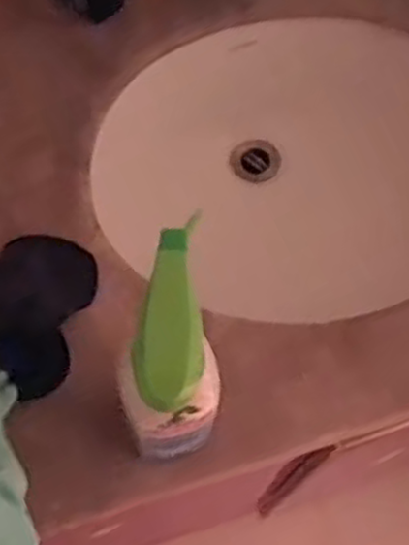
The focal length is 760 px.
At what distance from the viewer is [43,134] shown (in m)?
0.717

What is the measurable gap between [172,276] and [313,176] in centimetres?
58.1

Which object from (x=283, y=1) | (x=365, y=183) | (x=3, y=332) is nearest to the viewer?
(x=3, y=332)

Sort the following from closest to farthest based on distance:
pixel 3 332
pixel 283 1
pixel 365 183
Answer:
pixel 3 332, pixel 283 1, pixel 365 183

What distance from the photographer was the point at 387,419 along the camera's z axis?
646 mm

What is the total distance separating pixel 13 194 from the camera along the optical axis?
0.692 meters

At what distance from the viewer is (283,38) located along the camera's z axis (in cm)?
86.5

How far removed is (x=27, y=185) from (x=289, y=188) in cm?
38.5

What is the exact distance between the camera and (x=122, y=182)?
940mm

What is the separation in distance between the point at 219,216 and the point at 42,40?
1.094 feet

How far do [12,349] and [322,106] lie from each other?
0.487 meters

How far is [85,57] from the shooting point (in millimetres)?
760

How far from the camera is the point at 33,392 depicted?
618mm

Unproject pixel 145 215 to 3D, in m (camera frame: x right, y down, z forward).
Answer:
(-0.075, -0.072, 0.963)

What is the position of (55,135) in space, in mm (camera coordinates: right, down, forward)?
(-141, -130, 716)

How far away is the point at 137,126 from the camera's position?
3.027 ft

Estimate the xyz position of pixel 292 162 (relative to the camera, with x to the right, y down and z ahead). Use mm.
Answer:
(110, -138, 951)

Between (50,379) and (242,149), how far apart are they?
0.435 metres

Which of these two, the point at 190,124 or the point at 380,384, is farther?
the point at 190,124

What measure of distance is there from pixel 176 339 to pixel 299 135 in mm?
579

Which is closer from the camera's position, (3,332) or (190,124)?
(3,332)

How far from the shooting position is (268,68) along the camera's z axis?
890mm
